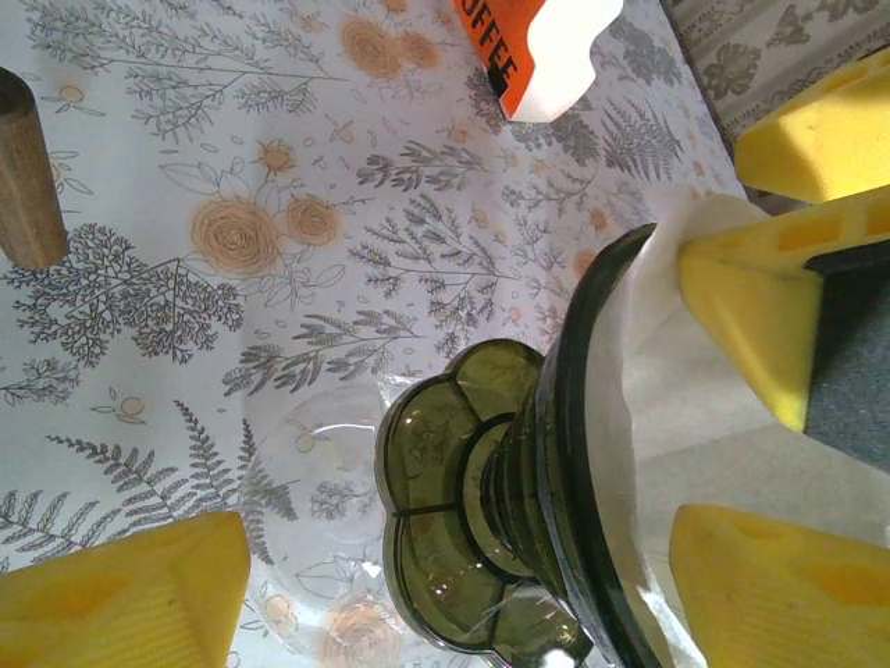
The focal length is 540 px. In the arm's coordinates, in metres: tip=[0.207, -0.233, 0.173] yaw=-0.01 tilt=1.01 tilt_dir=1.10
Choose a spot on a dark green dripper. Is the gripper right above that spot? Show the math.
Dark green dripper: at (459, 529)
Spot straight below the gripper: (225, 555)
Gap right in the picture ≈ 0.033 m
Gap up in the picture ≈ 0.004 m
Picture right, in the arm's axes = (cos(yaw), sin(yaw)) = (cos(-0.01), sin(-0.01)) = (1.000, -0.010)
Picture up, in the arm's axes = (-sin(yaw), cos(yaw)) = (0.010, 1.000)
Move = gap right × picture right + gap up × picture up = 0.033 × (1.000, -0.010) + 0.004 × (0.010, 1.000) = (0.033, 0.004) m
Target = tip + move = (0.207, -0.233) + (0.033, 0.004) = (0.240, -0.229) m
Distance to move = √(0.033² + 0.004²) = 0.033 m
Lined up (within 0.02 m)? 0.033 ≥ 0.02, so no
